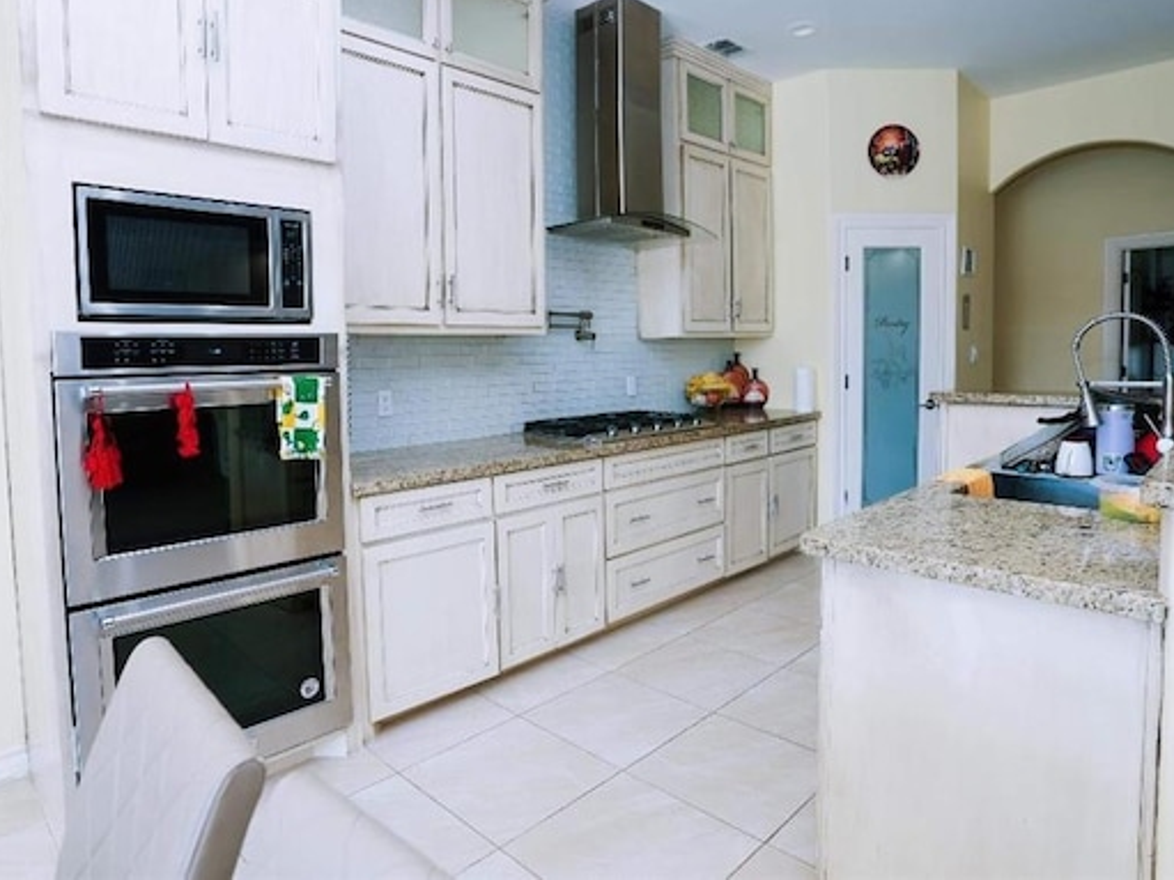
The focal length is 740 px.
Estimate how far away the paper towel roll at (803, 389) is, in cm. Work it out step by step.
Edges: (804, 366), (804, 413)
Real size ≈ 29.6 cm
Apparent size = 413 − 366 = 47 px
Distance from the camera = focal length × real size ÷ apparent size = 740 × 29.6 ÷ 47 = 466.0 cm
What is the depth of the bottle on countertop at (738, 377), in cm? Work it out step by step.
Edges: (734, 352), (740, 402)
Real size ≈ 32.6 cm
Apparent size = √((740 − 734)² + (402 − 352)²) = 50 px
Distance from the camera = focal length × real size ÷ apparent size = 740 × 32.6 ÷ 50 = 482.5 cm
